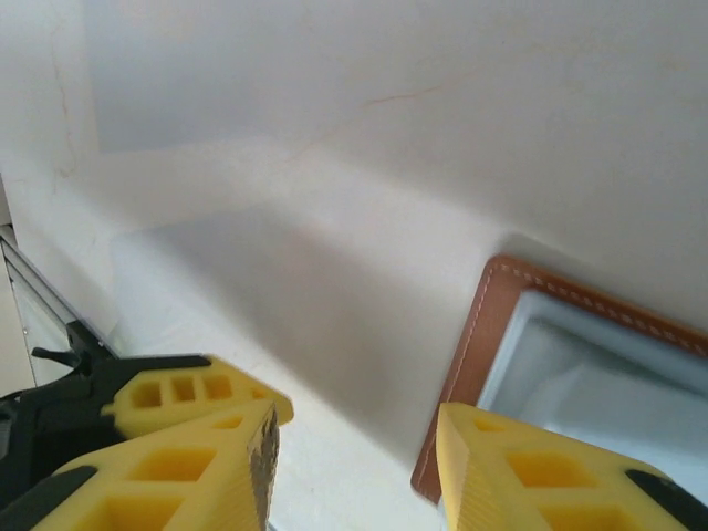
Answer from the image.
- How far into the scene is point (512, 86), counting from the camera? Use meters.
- Looks like 0.109 m.
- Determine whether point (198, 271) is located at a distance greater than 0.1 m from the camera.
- yep
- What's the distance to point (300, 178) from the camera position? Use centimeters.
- 16.8 cm.
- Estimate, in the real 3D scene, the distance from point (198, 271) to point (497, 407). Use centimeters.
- I'd say 17.3 cm.
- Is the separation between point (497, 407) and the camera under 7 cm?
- nope
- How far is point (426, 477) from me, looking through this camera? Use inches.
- About 6.5 in from the camera.
